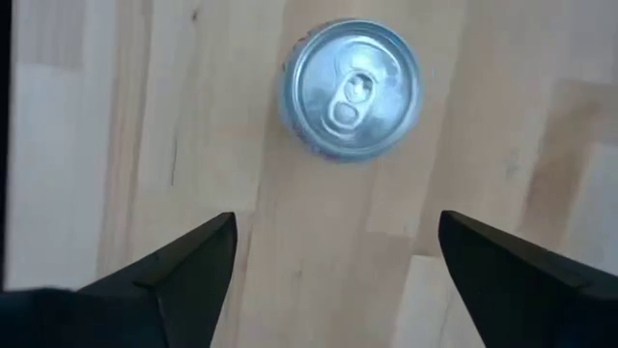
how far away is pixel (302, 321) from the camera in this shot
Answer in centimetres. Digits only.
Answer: 27.1
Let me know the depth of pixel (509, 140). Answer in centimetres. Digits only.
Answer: 26.2
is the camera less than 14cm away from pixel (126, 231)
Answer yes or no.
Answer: no
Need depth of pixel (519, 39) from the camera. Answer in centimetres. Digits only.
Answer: 25.1
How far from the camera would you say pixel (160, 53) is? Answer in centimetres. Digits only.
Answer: 23.2
